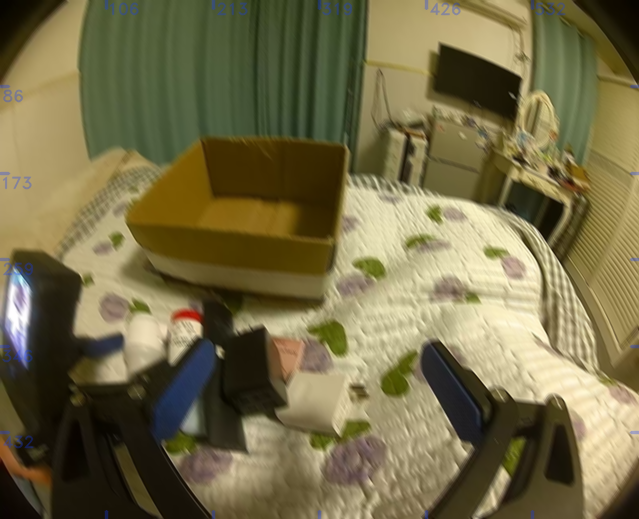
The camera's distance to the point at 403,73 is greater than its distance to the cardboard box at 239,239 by 47.1 inches.
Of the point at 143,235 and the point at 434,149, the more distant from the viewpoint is the point at 434,149.
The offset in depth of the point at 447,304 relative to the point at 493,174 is -51.0 inches.
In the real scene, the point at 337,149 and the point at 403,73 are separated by 72.7 inches, point to point.
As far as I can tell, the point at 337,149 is 11.8 inches from the camera.
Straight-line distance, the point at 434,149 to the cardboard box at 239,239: 64.6 inches.
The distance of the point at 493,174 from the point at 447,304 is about 78.2 inches.
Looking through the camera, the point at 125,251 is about 11.7 inches away.
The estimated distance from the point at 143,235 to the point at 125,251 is 6.4 inches.
